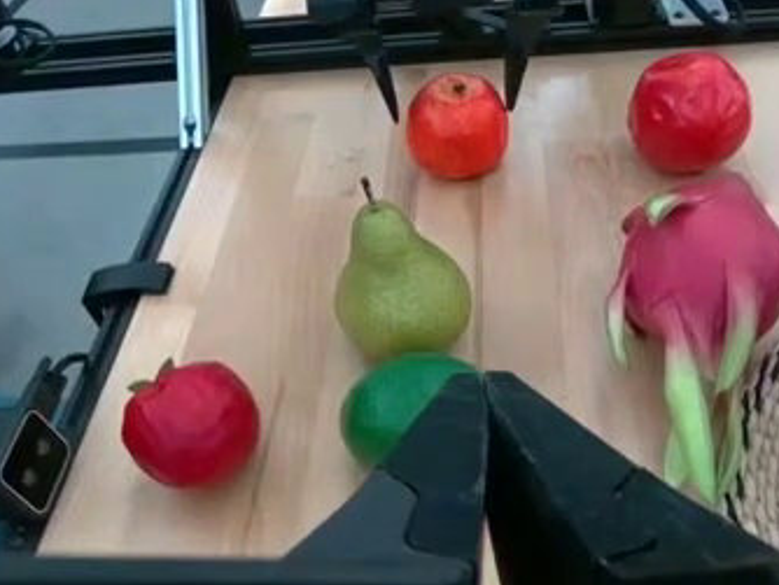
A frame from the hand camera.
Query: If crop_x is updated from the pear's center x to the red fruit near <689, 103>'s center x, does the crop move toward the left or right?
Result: right
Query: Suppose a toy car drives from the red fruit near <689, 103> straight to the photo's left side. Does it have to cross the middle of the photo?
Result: yes
